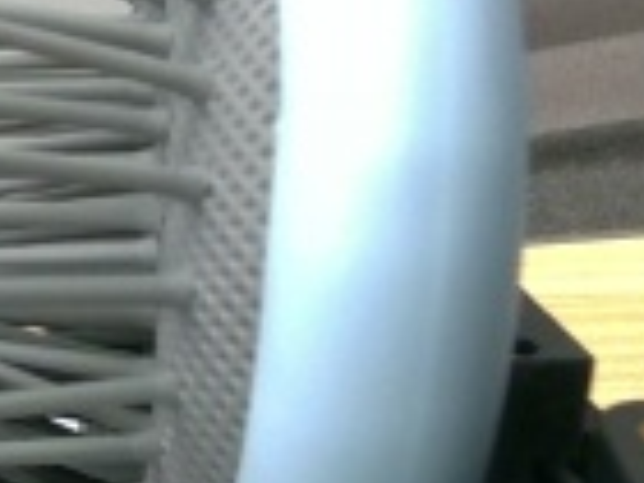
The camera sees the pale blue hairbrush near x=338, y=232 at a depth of 6.6cm.
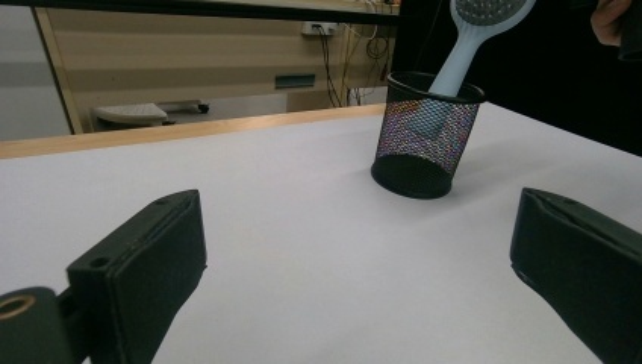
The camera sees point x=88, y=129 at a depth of 136.5cm.
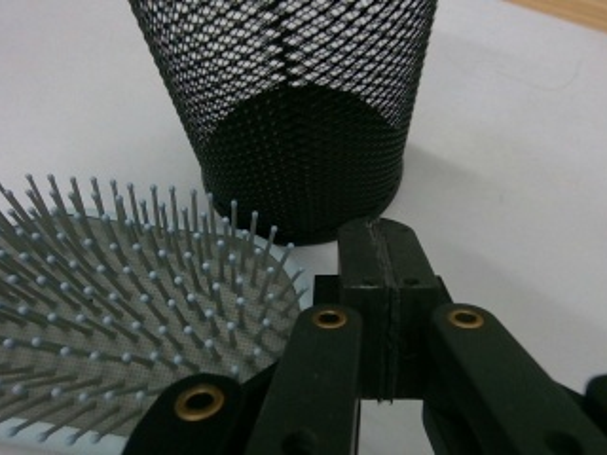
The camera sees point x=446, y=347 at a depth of 6.1cm.
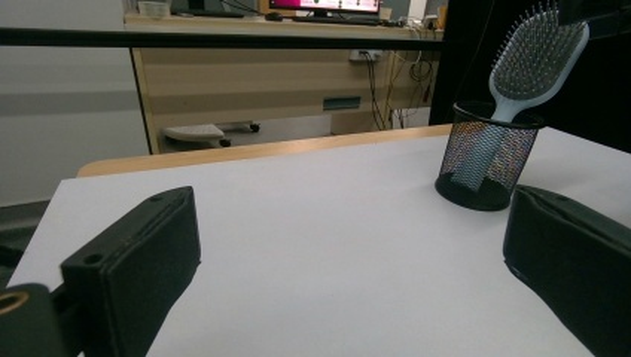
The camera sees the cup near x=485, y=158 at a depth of 32.5cm.
